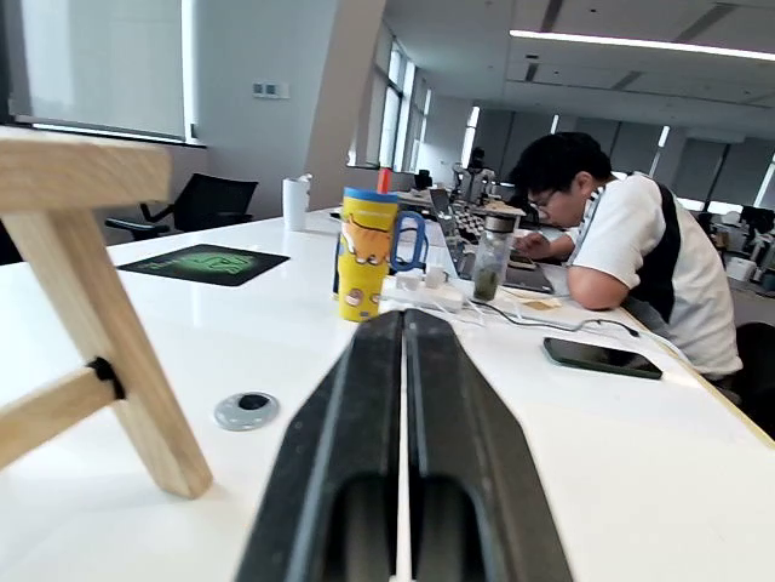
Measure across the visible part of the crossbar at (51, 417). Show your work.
Physical span ≈ 2.5 cm
Edges: (35, 390), (61, 433)
Apparent span = √((61 - 35)² + (433 - 390)²) = 50 px
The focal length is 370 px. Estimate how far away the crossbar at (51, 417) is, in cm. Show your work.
Depth = focal length × physical span / apparent span = 370 × 2.5 / 50 = 18.5 cm
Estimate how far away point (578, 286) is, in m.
0.826
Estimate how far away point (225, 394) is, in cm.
37.7
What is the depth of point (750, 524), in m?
0.295
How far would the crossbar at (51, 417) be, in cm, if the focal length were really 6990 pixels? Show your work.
Depth = focal length × physical span / apparent span = 6990 × 2.5 / 50 = 349.5 cm
